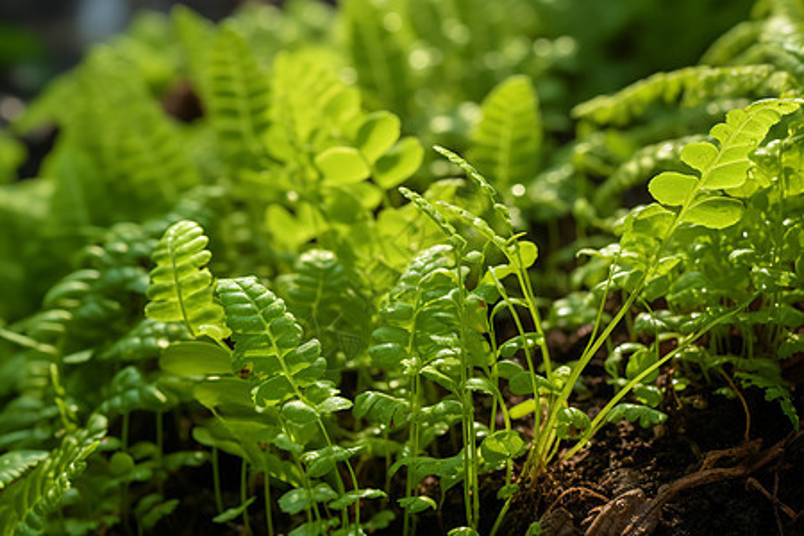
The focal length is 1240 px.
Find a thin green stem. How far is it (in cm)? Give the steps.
Pixel: (217, 481)
Edge pixels: (213, 447), (218, 511)
Apparent span = sqrt((218 - 213)^2 + (511 - 447)^2) = 64 px
True span ≈ 2.2 cm
Distance from the camera = focal length * true span / apparent span = 1240 * 2.2 / 64 = 42.6 cm
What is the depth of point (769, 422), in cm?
39.8
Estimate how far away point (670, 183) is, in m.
0.38
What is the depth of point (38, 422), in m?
0.44
